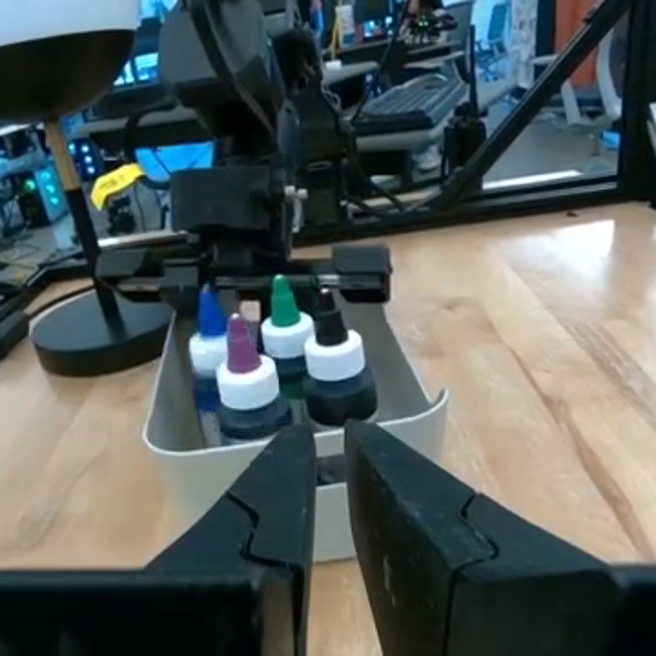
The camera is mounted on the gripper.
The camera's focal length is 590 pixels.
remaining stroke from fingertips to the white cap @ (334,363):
6.0 inches
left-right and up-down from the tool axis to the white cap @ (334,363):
right: 0.8 inches, down: 1.9 inches
